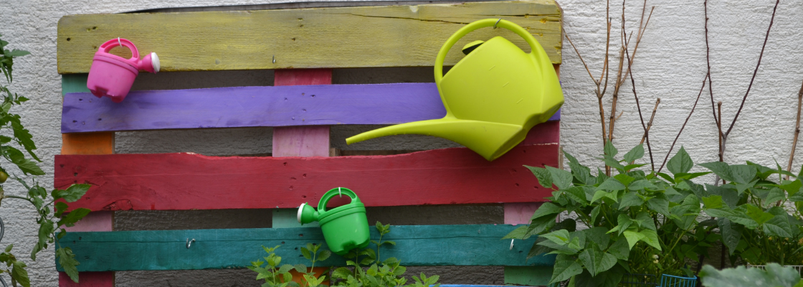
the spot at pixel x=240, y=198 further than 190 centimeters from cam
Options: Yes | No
No
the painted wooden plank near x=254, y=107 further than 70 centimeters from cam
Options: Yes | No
Yes
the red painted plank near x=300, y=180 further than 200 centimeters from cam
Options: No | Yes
No
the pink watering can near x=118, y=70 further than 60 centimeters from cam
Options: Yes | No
Yes
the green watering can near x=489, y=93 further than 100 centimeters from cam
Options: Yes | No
Yes
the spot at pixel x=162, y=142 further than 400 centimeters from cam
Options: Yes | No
No
